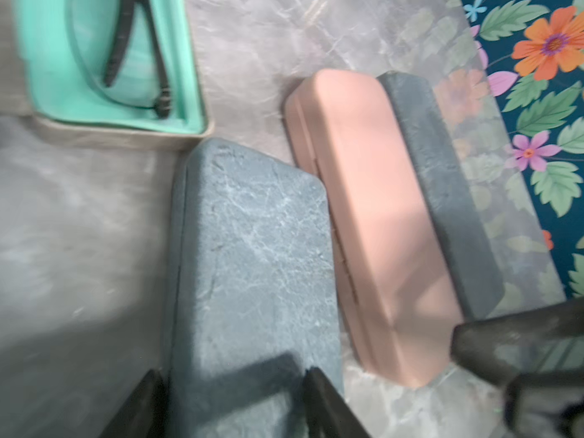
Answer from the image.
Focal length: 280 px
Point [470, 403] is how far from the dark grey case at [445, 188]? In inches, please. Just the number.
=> 5.9
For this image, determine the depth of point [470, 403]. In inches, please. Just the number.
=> 9.1
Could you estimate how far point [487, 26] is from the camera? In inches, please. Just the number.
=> 21.7
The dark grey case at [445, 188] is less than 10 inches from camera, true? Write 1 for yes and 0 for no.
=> 1
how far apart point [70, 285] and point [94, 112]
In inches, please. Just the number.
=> 2.3
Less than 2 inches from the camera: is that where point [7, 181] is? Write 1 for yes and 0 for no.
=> 0
